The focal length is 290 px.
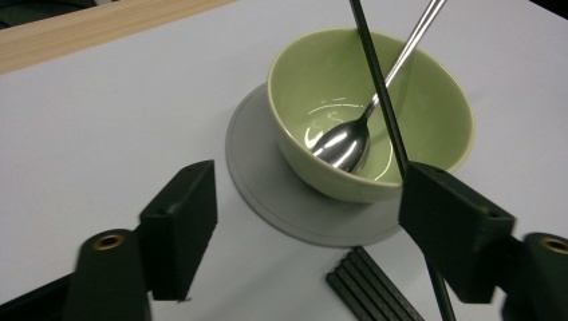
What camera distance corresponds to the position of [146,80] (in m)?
0.249

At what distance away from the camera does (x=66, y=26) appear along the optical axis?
306 mm

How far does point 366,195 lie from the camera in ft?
0.515

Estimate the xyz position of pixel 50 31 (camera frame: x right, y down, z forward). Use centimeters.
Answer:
(-24.3, -13.5, 30.0)

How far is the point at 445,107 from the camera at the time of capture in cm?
18.8

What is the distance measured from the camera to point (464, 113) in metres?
0.174

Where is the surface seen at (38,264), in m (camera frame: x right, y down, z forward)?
(-0.142, 0.060, 0.166)

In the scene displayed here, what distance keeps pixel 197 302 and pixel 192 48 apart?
22.2 centimetres

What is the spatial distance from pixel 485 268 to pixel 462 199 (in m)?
0.016

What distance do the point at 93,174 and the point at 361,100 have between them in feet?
0.661

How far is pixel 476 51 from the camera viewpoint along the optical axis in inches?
12.61

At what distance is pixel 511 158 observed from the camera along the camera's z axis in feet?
0.802

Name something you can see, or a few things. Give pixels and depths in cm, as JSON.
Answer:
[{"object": "spoon", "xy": [348, 137], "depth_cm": 19.2}]

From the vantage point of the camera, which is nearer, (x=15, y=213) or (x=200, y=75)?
(x=15, y=213)

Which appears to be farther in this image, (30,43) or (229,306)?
(30,43)

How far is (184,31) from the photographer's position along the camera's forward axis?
288mm

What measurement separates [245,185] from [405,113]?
128 millimetres

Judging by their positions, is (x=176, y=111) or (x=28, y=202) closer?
(x=28, y=202)
